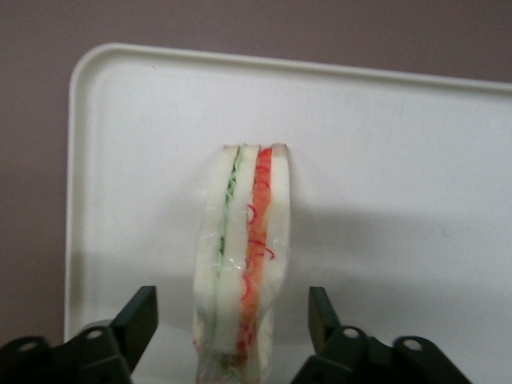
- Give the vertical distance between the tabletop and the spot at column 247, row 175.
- 4.4cm
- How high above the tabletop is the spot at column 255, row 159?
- 3.1cm
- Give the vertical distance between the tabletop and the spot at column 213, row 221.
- 6.3cm
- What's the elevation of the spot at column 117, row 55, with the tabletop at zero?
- 0.0cm
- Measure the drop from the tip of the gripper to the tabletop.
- 7.5cm
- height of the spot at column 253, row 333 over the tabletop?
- 8.5cm
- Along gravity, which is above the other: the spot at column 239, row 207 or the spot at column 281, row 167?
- the spot at column 239, row 207
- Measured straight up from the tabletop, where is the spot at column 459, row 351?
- 0.0cm
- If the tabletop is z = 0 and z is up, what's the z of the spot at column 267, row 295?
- 8.1cm
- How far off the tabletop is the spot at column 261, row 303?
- 8.3cm
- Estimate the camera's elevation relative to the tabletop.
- 23.0cm
